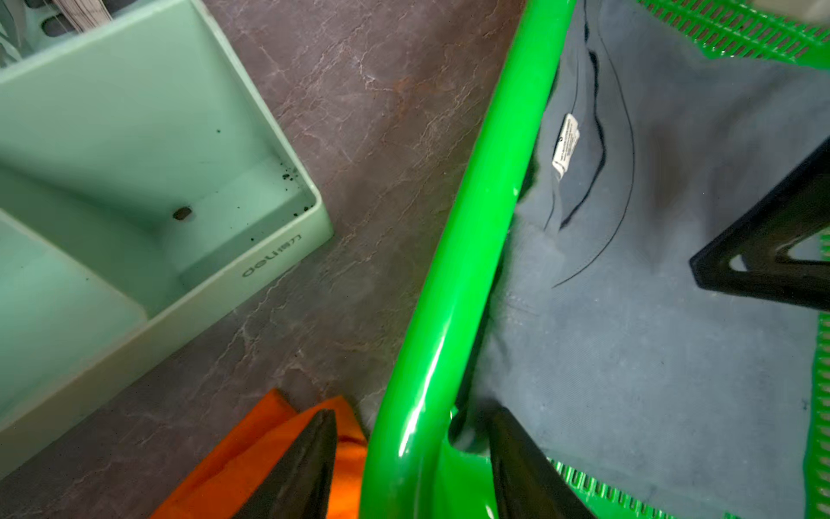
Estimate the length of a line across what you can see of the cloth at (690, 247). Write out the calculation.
True size ≈ 25.9 cm
Edges: (623, 489), (744, 58)
Size in pixels = √((744 − 623)² + (489 − 58)²) = 448 px
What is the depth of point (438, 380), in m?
0.071
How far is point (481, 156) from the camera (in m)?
0.087
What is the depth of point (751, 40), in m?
0.193
